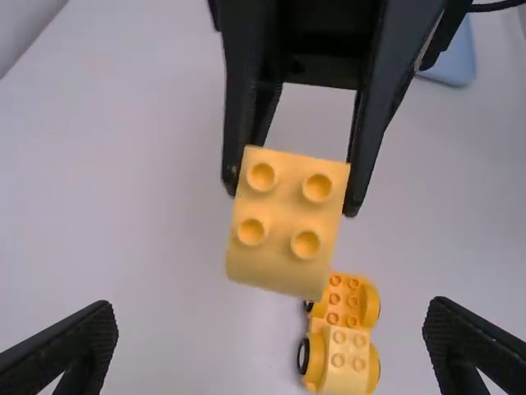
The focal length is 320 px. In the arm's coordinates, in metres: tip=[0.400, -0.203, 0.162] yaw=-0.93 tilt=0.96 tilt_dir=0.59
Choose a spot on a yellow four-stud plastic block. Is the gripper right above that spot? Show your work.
Yellow four-stud plastic block: at (288, 222)
Where the gripper would land: (252, 355)
Offset right in the image ≈ 0.004 m
Offset up in the image ≈ 0.024 m
Image right, in the arm's axes = (cos(yaw), sin(yaw)) = (cos(-0.93), sin(-0.93)) = (0.598, -0.802)
Image up, in the arm's axes = (-sin(yaw), cos(yaw)) = (0.802, 0.598)
Move = offset right × image right + offset up × image up = 0.004 × (0.598, -0.802) + 0.024 × (0.802, 0.598) = (0.022, 0.011) m
Goal = tip + move = (0.400, -0.203) + (0.022, 0.011) = (0.422, -0.192) m
Distance to move = √(0.022² + 0.011²) = 0.025 m
Lined up (within 0.02 m)? 0.025 ≥ 0.02, so no
